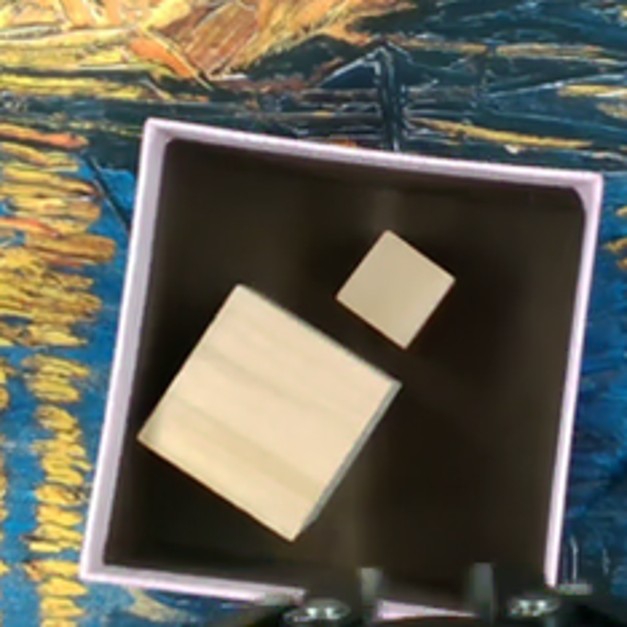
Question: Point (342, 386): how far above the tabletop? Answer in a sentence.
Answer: It's 5.7 cm up.

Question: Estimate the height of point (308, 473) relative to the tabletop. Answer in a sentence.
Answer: Its height is 5.7 cm.

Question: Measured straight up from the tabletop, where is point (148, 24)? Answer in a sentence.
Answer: Its height is 0.0 cm.

